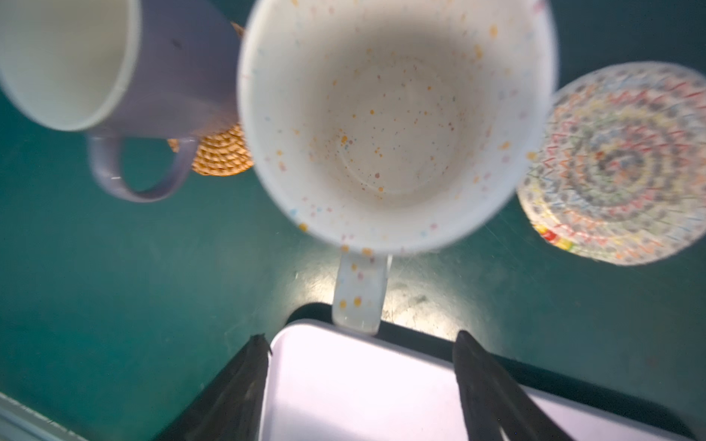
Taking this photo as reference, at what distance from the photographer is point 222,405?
2.69 inches

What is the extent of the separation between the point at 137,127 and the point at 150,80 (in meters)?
0.03

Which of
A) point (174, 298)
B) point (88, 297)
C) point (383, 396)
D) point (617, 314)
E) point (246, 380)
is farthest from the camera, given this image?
point (88, 297)

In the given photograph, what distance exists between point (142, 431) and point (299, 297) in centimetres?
24.4

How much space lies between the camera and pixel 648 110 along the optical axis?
0.13 metres

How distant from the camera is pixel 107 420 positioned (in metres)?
0.29

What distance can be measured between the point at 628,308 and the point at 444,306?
109 millimetres

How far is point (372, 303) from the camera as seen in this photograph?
0.09m

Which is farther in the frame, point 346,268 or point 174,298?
point 174,298

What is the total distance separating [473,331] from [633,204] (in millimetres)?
118

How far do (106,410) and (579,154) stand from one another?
1.574 ft

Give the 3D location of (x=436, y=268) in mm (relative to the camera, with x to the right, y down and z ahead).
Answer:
(59, 31, 181)

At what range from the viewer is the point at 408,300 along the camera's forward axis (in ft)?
0.62

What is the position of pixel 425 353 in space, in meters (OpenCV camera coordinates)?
(0.054, 0.092, 0.194)

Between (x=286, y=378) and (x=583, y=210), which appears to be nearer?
(x=583, y=210)

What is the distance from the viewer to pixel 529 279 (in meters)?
0.17

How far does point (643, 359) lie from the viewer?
0.16m

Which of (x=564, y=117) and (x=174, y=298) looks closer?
(x=564, y=117)

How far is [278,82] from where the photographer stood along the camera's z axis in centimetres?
8.0

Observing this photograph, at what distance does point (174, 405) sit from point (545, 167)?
373mm

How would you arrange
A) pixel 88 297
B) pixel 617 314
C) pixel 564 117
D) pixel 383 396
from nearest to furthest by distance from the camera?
pixel 564 117
pixel 617 314
pixel 383 396
pixel 88 297

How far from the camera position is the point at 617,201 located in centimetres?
14.4

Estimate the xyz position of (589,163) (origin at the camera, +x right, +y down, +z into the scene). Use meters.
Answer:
(0.137, -0.031, 0.143)
